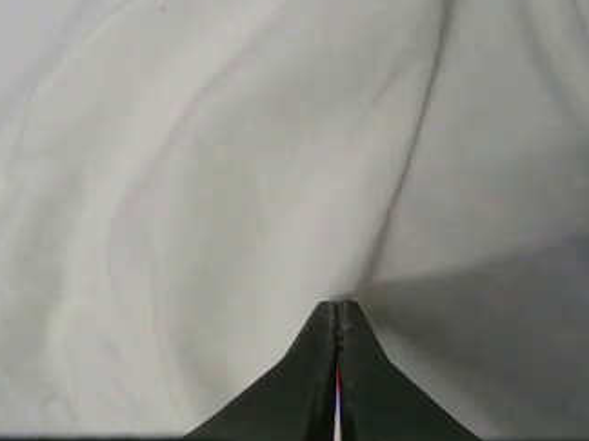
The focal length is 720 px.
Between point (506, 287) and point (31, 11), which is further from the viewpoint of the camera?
point (31, 11)

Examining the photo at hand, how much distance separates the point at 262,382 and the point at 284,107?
6.4cm

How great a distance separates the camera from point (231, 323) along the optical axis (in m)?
0.180

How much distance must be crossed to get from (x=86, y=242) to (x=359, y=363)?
0.143 meters

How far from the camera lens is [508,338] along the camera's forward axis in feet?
0.424

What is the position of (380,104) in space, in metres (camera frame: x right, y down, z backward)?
(0.016, -0.021, -0.130)

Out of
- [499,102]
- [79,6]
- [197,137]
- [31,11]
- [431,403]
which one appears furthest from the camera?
[31,11]

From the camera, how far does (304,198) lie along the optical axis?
15.0 centimetres

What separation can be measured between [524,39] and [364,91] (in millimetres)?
32

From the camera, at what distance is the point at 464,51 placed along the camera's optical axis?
11.8 cm

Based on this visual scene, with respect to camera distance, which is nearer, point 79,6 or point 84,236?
point 79,6

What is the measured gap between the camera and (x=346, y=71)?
13.2cm

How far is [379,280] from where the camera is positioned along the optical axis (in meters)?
0.146

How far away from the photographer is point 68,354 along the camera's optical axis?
0.257m

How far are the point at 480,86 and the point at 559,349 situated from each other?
1.89 inches

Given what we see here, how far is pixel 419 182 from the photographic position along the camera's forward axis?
5.20 inches

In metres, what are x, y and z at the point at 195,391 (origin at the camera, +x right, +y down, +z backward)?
(-0.027, 0.046, -0.195)

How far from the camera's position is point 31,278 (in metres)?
0.250

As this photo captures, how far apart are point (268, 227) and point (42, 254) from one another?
0.367 ft

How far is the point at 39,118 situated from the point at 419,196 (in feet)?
0.430

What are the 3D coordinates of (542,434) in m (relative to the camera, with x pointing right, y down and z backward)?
(0.046, 0.040, -0.129)

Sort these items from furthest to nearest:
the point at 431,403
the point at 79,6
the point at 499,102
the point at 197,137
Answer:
1. the point at 79,6
2. the point at 197,137
3. the point at 499,102
4. the point at 431,403

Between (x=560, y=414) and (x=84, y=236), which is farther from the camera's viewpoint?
(x=84, y=236)
